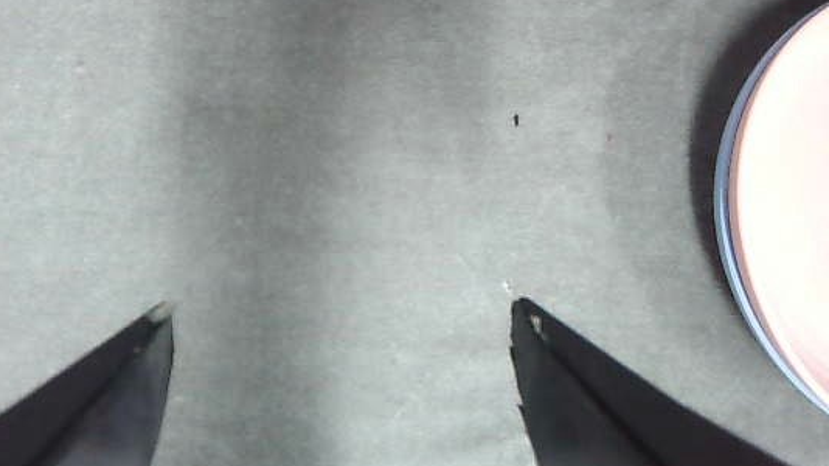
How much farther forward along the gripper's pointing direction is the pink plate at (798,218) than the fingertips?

7.0 inches

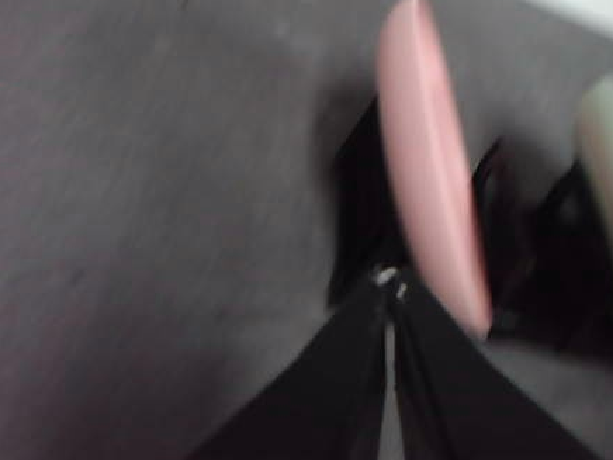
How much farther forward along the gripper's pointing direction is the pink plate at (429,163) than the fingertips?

6.2 inches

